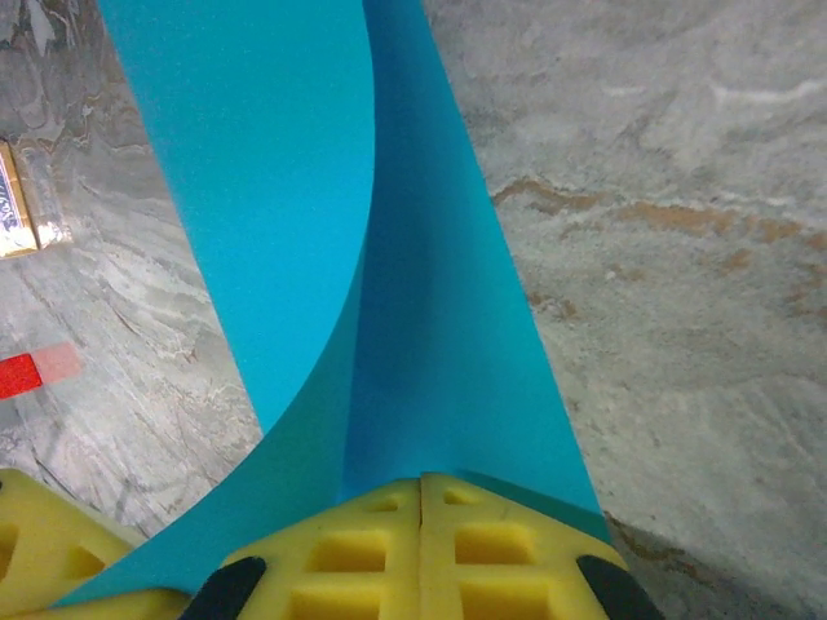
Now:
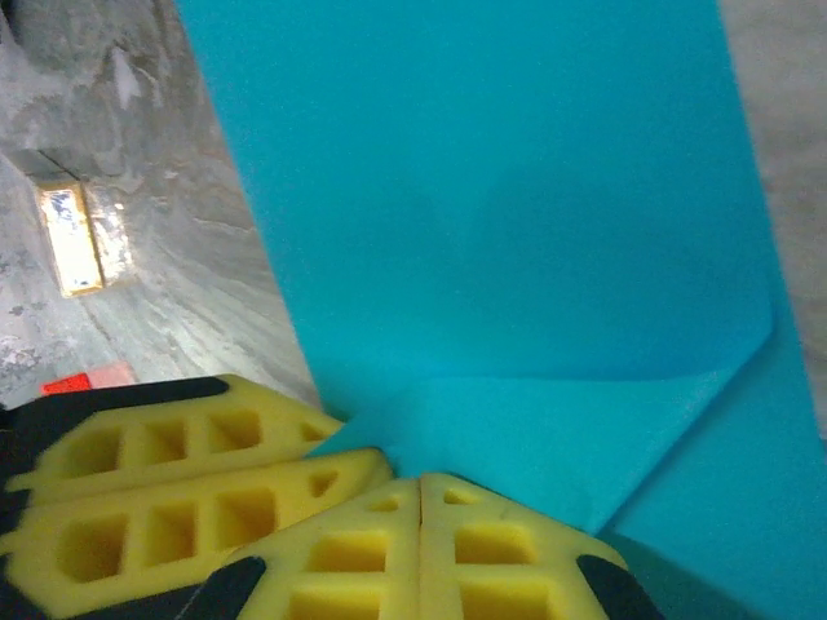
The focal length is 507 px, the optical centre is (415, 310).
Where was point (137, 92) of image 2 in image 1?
[52, 35]
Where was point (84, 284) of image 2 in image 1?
[19, 246]
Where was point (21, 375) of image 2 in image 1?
out of view
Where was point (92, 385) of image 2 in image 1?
[38, 368]
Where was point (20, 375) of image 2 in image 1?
out of view
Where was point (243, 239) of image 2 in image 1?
[151, 155]
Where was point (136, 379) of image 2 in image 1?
[75, 338]
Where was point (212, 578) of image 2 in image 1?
on the gripper
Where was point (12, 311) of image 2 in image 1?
out of view
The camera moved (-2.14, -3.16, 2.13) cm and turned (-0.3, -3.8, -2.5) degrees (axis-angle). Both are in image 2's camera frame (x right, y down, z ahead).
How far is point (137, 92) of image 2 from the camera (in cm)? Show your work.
Same point in image 1: (52, 35)
Lens distortion: small
With the camera's turn undone = (52, 35) rotated by (0.3, 3.8, 2.5) degrees = (111, 29)
Shift in y = 29 - 92 = -63 px
Pixels from centre = 29 - 310 = -281 px
Depth = (focal length * move down - pixels from centre * move ahead) / shift = (507 * (-3.16) - (-281) * 2.13) / (-63) = (-1602.12 - (-598.53)) / (-63) = -1003.59 / (-63) = 15.9 cm
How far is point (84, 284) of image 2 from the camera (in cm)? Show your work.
Same point in image 1: (19, 246)
Lens distortion: small
With the camera's turn undone = (19, 246) rotated by (0.3, 3.8, 2.5) degrees = (73, 231)
Shift in y = 231 - 284 = -53 px
Pixels from centre = 231 - 310 = -79 px
Depth = (focal length * move down - pixels from centre * move ahead) / shift = (507 * (-3.16) - (-79) * 2.13) / (-53) = (-1602.12 - (-168.27)) / (-53) = -1433.85 / (-53) = 27.1 cm
